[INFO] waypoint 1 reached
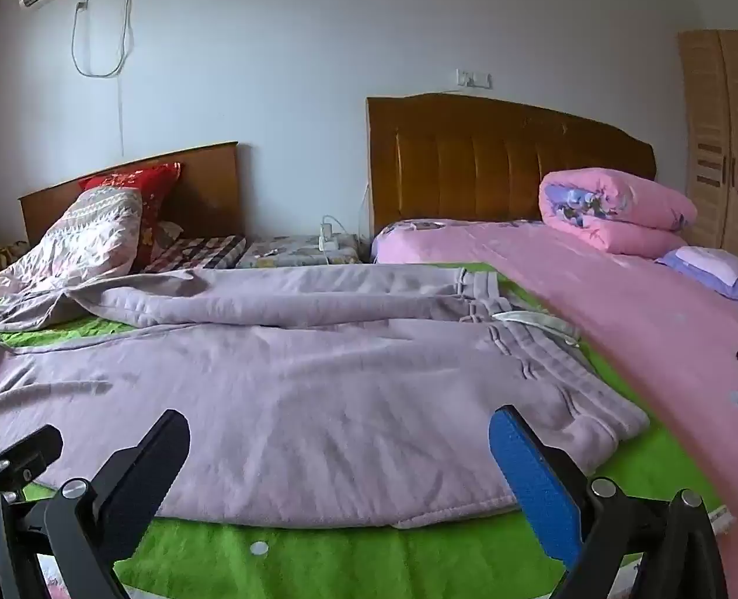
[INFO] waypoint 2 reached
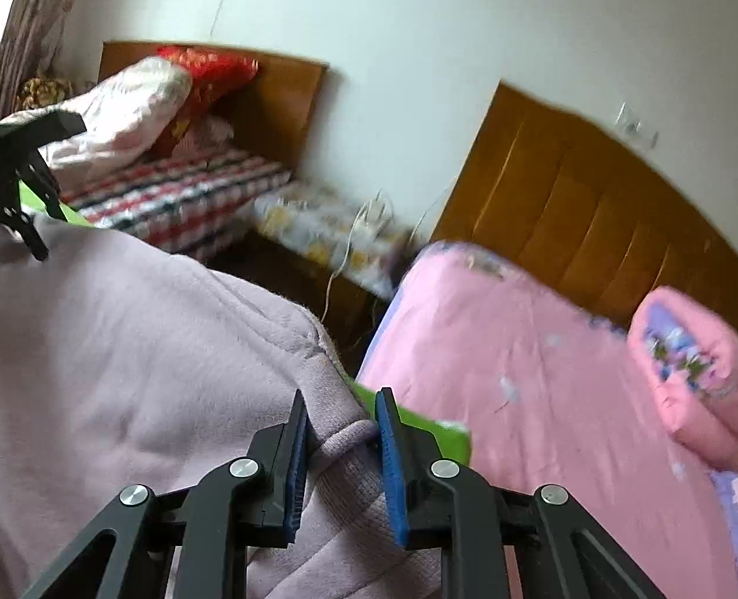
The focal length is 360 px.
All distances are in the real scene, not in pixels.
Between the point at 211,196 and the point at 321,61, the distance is 0.72 meters.
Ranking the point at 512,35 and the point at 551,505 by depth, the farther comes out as the point at 512,35.
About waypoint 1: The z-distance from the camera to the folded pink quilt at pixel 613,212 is 1.05 meters.
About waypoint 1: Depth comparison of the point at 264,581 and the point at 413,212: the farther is the point at 413,212.
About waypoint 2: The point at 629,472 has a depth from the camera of 0.48 meters.
